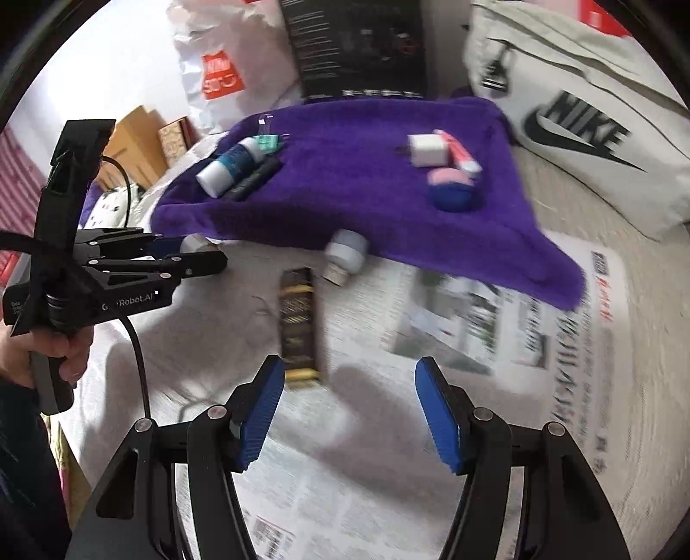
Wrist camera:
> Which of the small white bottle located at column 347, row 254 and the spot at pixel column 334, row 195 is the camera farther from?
the spot at pixel column 334, row 195
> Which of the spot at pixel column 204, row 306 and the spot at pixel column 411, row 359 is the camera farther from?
the spot at pixel column 204, row 306
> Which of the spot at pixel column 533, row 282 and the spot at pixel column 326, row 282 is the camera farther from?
the spot at pixel column 326, row 282
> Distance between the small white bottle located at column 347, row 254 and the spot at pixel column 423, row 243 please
~47 millimetres
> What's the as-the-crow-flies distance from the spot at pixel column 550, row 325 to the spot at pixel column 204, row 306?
~247 millimetres
